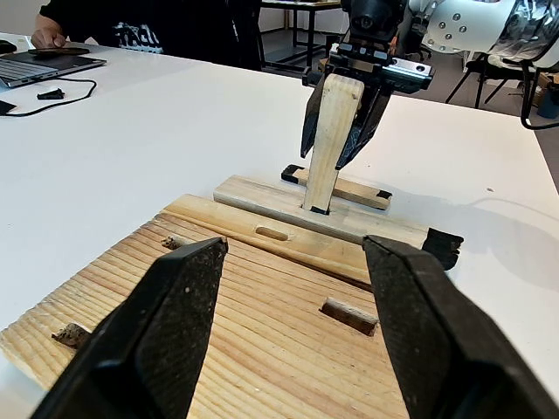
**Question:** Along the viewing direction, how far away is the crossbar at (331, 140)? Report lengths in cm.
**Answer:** Roughly 20.9 centimeters.

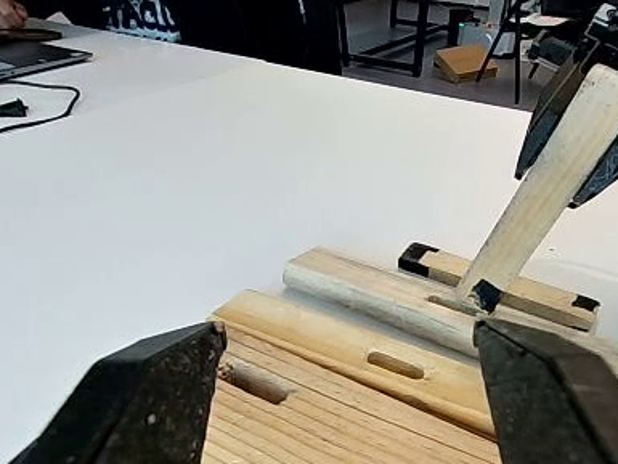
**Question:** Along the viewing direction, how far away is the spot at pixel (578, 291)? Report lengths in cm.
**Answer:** Roughly 31.3 centimeters.

